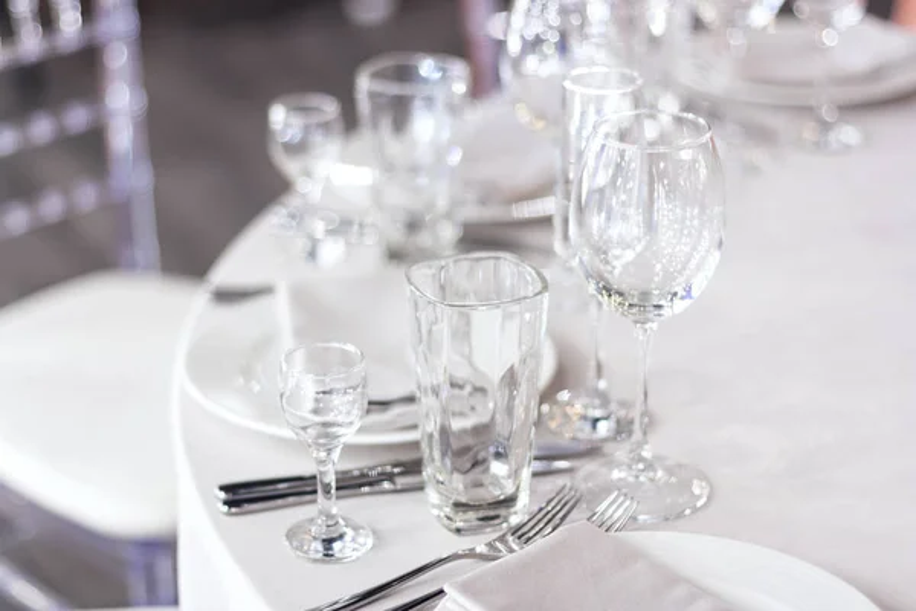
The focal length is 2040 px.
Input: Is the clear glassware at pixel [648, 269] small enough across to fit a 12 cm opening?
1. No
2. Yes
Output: 2. Yes
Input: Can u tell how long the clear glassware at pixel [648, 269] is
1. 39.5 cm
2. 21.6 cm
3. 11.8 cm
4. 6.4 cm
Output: 2. 21.6 cm
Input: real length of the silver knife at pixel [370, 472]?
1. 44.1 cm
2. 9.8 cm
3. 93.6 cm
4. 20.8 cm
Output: 4. 20.8 cm
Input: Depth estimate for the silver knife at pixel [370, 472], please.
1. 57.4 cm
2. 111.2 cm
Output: 2. 111.2 cm
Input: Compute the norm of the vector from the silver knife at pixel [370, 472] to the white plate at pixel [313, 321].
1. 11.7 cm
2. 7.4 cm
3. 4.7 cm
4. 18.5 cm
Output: 4. 18.5 cm
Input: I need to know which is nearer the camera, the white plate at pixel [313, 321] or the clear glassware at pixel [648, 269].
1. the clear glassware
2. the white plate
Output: 1. the clear glassware
